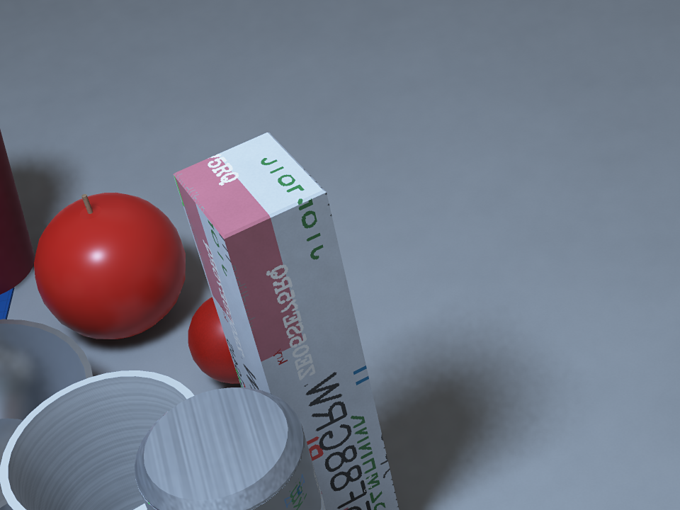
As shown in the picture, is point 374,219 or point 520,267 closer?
point 520,267

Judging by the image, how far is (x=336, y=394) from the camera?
455 millimetres

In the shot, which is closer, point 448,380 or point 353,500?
point 353,500

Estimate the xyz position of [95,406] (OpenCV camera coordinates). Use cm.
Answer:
(-9.2, 5.7, 47.9)

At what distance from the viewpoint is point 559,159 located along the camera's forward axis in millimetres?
690

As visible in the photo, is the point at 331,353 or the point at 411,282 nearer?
the point at 331,353

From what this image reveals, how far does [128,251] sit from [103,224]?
0.060ft

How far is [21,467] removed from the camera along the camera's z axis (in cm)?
45.8

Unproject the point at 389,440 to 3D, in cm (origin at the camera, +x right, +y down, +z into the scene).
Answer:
(2.2, 8.1, 55.7)

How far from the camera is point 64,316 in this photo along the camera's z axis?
24.04 inches

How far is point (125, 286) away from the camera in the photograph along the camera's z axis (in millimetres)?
598

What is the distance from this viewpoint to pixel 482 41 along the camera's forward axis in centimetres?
79.7

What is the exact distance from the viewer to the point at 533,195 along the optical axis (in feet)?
2.20

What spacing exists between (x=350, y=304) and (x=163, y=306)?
20.3 cm

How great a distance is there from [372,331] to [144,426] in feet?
0.52

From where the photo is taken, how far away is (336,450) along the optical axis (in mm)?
471

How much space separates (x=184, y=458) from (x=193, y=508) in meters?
0.02

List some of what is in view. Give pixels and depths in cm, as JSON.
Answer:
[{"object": "box", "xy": [290, 309], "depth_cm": 42.4}]
